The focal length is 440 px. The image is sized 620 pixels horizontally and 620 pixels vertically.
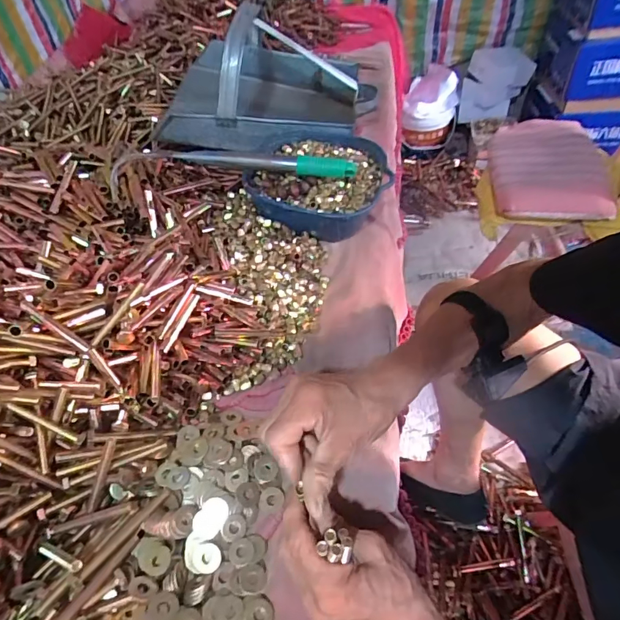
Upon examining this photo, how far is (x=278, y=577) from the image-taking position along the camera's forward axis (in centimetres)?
40.7

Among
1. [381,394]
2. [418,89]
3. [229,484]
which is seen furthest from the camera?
[418,89]

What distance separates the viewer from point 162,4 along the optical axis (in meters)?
1.213

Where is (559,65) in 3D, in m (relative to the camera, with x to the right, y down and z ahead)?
(0.833, -0.815, 1.461)

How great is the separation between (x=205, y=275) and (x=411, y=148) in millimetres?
1367

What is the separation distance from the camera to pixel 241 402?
523 millimetres

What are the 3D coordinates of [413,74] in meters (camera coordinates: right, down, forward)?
(0.425, -0.972, 1.807)

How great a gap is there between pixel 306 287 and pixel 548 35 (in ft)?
4.845

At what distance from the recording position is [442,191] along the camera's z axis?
60.74 inches

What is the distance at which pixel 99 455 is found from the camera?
0.455 meters

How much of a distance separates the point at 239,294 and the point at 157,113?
1.854 ft

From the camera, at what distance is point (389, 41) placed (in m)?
1.331

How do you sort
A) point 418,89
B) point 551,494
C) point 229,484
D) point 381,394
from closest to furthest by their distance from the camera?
1. point 381,394
2. point 229,484
3. point 551,494
4. point 418,89

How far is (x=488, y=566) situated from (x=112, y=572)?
61.9 cm

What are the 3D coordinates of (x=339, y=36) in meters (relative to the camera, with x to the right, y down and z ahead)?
(0.092, -0.853, 1.366)

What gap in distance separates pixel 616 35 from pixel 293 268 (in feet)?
4.437

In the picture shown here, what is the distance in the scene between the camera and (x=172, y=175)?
71.6 cm

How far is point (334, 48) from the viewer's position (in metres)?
1.312

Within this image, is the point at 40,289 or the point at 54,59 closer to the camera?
the point at 40,289

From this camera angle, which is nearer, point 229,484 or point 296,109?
point 229,484

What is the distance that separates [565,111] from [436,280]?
76.5 cm

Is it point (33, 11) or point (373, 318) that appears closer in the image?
point (373, 318)

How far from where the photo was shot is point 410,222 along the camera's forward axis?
1.452 m
